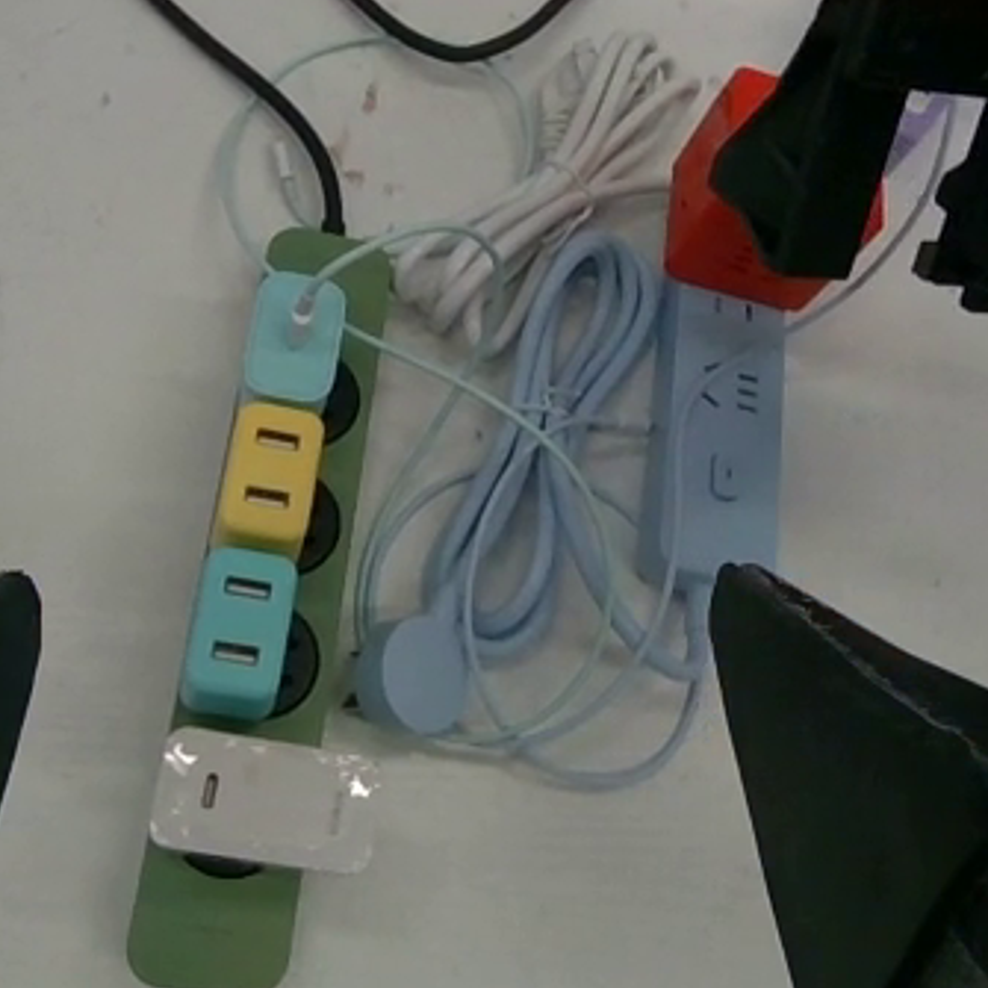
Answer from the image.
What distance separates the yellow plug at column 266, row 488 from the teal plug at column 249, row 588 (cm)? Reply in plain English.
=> About 2.9 cm.
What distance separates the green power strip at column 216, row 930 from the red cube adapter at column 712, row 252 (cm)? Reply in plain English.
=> About 28.0 cm.
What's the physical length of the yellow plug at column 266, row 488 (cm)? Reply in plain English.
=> About 4.1 cm.
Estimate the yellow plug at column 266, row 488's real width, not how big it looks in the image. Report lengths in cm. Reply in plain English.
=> Best guess: 2.6 cm.
